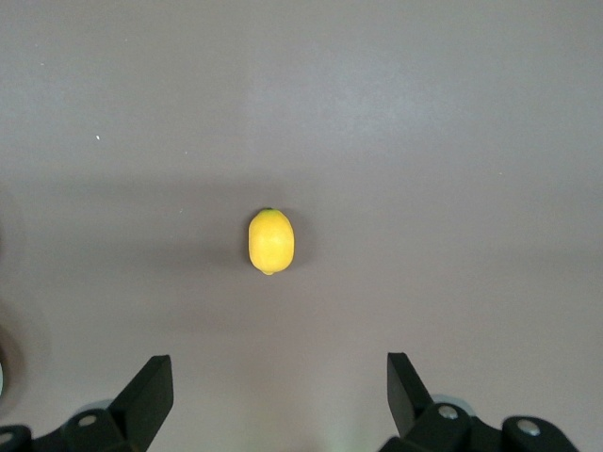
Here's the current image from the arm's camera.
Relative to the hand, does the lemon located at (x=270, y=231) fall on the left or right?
That's left.
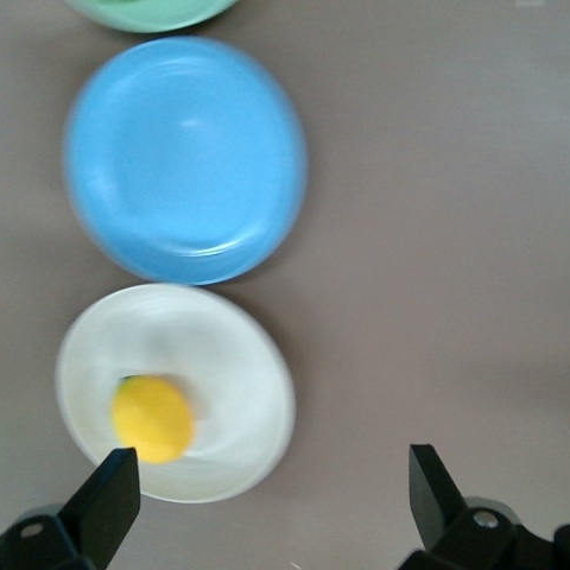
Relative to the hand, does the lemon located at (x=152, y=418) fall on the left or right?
That's left.
